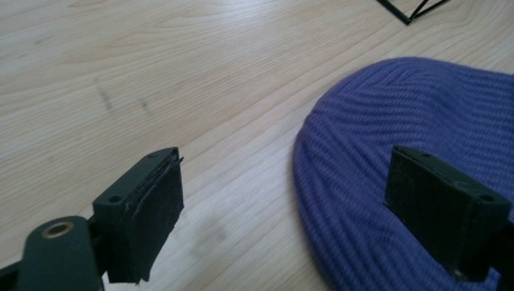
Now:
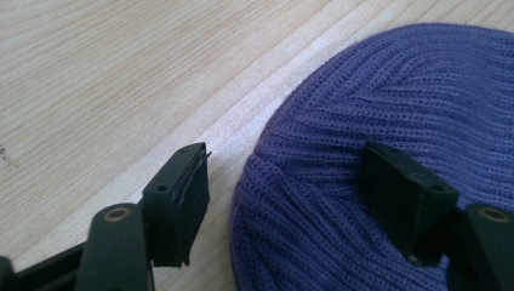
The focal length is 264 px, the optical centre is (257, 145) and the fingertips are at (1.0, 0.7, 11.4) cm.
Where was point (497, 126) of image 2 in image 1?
[470, 116]
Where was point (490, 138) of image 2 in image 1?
[465, 124]
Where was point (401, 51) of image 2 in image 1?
[401, 66]
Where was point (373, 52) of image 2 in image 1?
[384, 67]
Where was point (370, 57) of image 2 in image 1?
[382, 69]
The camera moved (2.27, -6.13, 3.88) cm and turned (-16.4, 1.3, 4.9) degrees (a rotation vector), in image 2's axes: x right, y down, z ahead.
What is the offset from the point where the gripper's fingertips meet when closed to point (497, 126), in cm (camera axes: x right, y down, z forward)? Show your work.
Match in image 1: (470, 116)
Lens distortion: small
Corrected for the turn = (470, 116) rotated by (16.4, -1.3, -4.9) degrees = (471, 16)
Parallax in y = 16 - 126 = -110 px
Pixels from centre = 16 - 145 = -129 px
Depth = (focal length × move down - pixels from centre × move ahead) / parallax = (264 × (-6.13) - (-129) × 3.88) / (-110) = (-1618.32 - (-500.52)) / (-110) = -1117.8 / (-110) = 10.2 cm
Right of the camera = (x - centre x) × depth / focal length = (497 - 257) × 10.2 / 264 = 9.3 cm
Down from the camera = (y - centre y) × depth / focal length = (126 - 145) × 10.2 / 264 = -0.7 cm
From the fingertips = (right, down, depth) - fingertips = (9.3, -0.7, 10.2) - (1.0, 0.7, 11.4) = (8.3, -1.4, -1.2) cm
Between the fingers? no
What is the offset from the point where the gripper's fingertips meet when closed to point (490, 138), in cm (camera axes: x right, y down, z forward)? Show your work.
Match in image 1: (465, 124)
Lens distortion: small
Corrected for the turn = (465, 124) rotated by (16.4, -1.3, -4.9) degrees = (465, 26)
Parallax in y = 26 - 138 = -112 px
Pixels from centre = 26 - 145 = -119 px
Depth = (focal length × move down - pixels from centre × move ahead) / parallax = (264 × (-6.13) - (-119) × 3.88) / (-112) = (-1618.32 - (-461.72)) / (-112) = -1156.6 / (-112) = 10.3 cm
Right of the camera = (x - centre x) × depth / focal length = (490 - 257) × 10.3 / 264 = 9.1 cm
Down from the camera = (y - centre y) × depth / focal length = (138 - 145) × 10.3 / 264 = -0.3 cm
From the fingertips = (right, down, depth) - fingertips = (9.1, -0.3, 10.3) - (1.0, 0.7, 11.4) = (8.1, -1.0, -1.1) cm
Between the fingers? no
